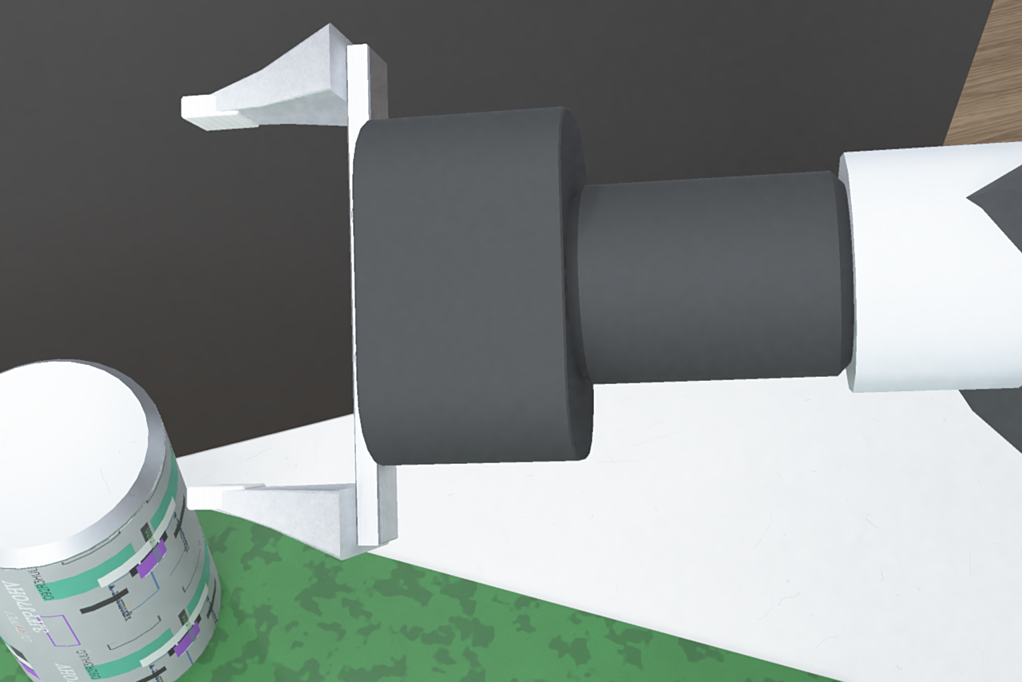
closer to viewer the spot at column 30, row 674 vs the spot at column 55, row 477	the spot at column 55, row 477
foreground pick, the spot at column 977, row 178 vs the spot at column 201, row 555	the spot at column 977, row 178
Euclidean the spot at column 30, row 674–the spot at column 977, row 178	35cm
